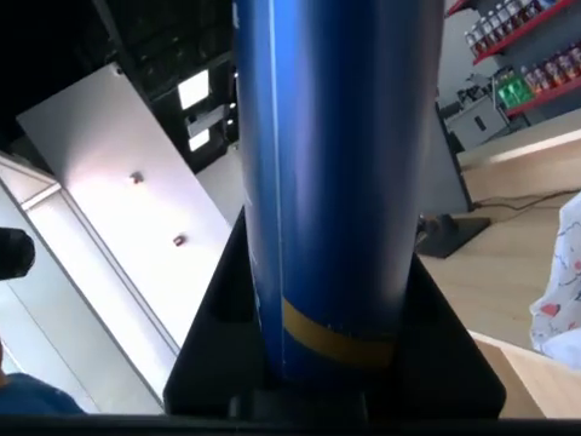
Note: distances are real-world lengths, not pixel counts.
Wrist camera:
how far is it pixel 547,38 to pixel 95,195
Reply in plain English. The vector from pixel 547,38 to pixel 95,195 has a length of 4.12 m.
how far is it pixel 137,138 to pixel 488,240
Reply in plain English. The vector from pixel 137,138 to pixel 488,240 has a length of 4.03 m.
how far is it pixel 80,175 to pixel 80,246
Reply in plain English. The vector from pixel 80,175 to pixel 80,246 has a length of 0.76 m.
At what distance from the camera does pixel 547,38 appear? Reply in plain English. Pixel 547,38 lies at roughly 2.53 m from the camera.
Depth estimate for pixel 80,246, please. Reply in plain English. The distance between the lens and pixel 80,246 is 3.93 m.
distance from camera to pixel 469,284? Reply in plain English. The camera is separated from pixel 469,284 by 0.86 m.
